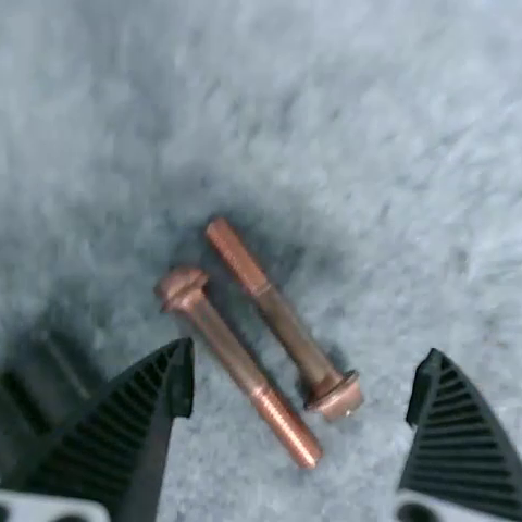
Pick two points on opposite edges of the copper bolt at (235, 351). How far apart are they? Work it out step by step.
True span ≈ 7.3 cm
Opposite edges: (169, 274), (321, 450)
Apparent span = √((321 - 169)² + (450 - 274)²) = 233 px
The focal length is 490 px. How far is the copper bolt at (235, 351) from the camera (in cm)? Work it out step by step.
Depth = focal length × true span / apparent span = 490 × 7.3 / 233 = 15.4 cm
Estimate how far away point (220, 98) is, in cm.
18.1
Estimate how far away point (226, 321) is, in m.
0.162
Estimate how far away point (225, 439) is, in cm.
15.4
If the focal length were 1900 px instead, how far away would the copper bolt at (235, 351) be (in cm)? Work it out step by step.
Depth = focal length × true span / apparent span = 1900 × 7.3 / 233 = 59.5 cm
